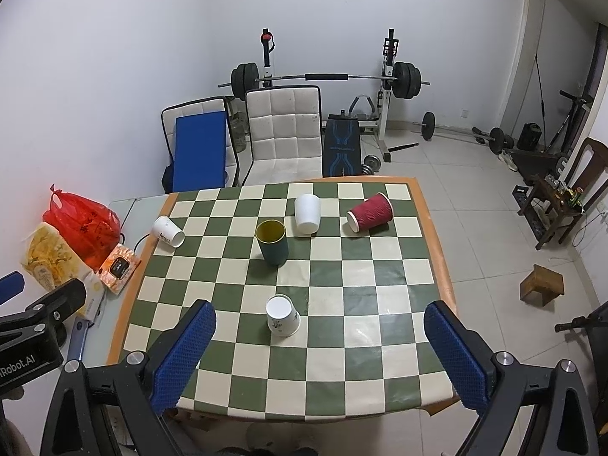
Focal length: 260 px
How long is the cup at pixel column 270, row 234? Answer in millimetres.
110 millimetres

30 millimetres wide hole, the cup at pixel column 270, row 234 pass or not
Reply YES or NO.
NO

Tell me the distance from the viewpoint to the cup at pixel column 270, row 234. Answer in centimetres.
59.6 centimetres

